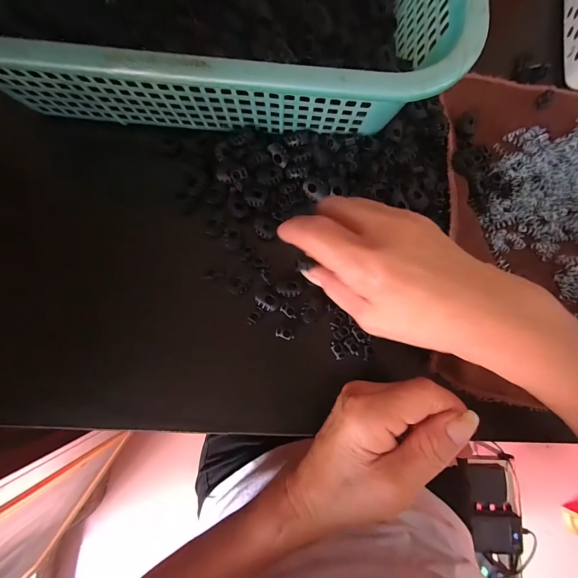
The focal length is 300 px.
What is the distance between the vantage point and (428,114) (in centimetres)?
26.7

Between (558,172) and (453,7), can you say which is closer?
(453,7)

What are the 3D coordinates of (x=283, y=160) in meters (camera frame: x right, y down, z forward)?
(-0.004, -0.108, 0.251)

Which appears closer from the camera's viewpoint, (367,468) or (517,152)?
(367,468)

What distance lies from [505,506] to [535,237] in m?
0.682

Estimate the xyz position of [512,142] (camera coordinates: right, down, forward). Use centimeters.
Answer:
(20.6, -13.4, 27.4)

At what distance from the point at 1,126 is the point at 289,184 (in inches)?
10.75

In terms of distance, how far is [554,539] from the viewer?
3.054 ft

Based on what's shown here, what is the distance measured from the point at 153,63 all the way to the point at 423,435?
26.1 cm

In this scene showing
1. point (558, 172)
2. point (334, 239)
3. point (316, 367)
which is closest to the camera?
point (334, 239)

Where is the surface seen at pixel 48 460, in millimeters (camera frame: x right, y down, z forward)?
(-361, 257, 446)

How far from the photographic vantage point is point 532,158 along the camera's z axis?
26.7 centimetres

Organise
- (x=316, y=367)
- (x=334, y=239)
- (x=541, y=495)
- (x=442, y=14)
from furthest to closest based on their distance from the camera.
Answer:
1. (x=541, y=495)
2. (x=316, y=367)
3. (x=442, y=14)
4. (x=334, y=239)

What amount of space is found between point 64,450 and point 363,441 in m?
0.532

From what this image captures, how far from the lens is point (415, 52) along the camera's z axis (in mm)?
233

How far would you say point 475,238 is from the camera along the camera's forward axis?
25.3 cm

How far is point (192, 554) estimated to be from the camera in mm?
220

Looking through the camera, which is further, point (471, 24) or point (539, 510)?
point (539, 510)

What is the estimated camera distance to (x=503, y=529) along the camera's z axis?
23.75 inches

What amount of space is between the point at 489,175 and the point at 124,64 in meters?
0.287

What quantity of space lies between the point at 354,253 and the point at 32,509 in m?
0.698

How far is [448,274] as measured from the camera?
158 mm

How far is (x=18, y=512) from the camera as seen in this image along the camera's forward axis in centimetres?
45.6
